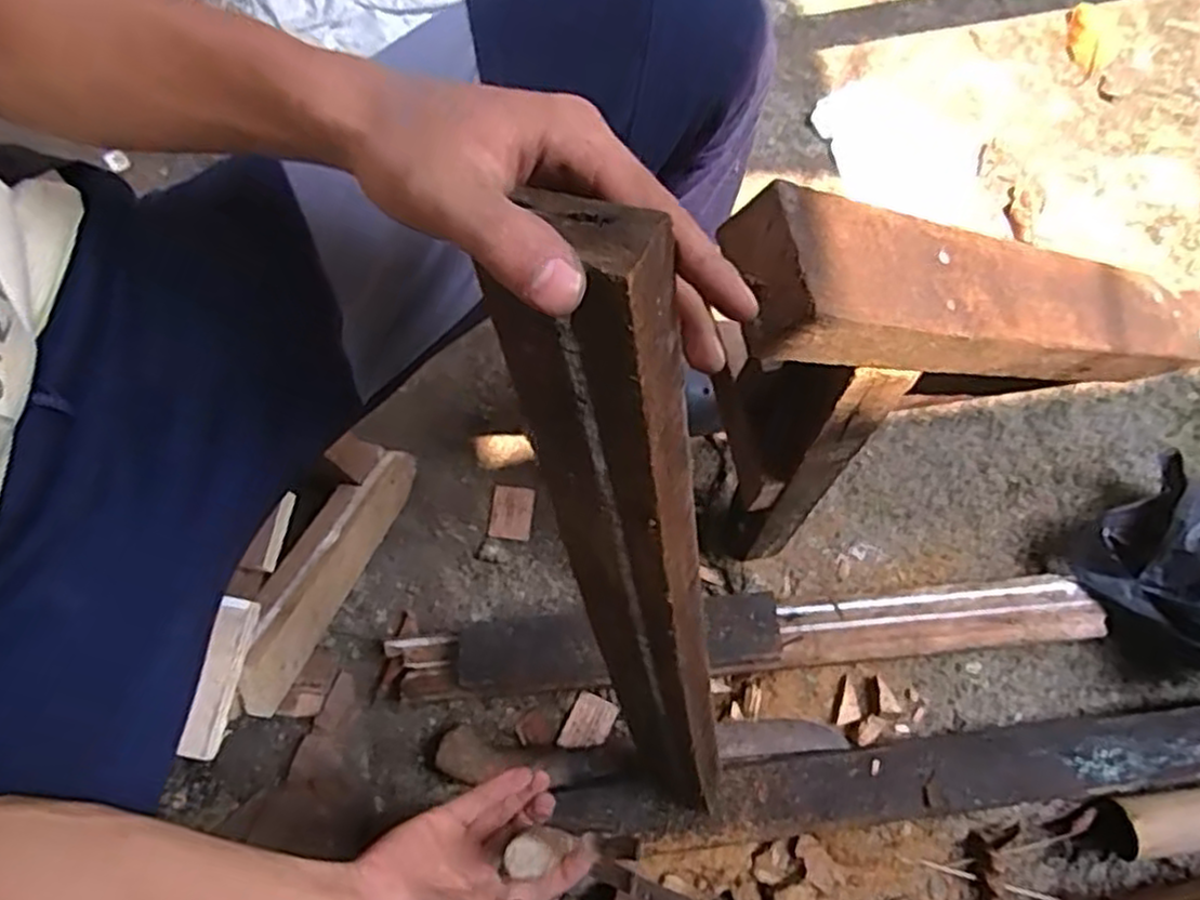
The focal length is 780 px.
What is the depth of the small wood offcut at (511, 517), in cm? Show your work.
Endpoints: (515, 486), (507, 540)
True size: about 5.6 cm
Size in pixels = sqrt((515 - 507)^2 + (540 - 486)^2) = 55 px
Depth = focal length * true size / size in pixels = 780 * 5.6 / 55 = 79.4 cm
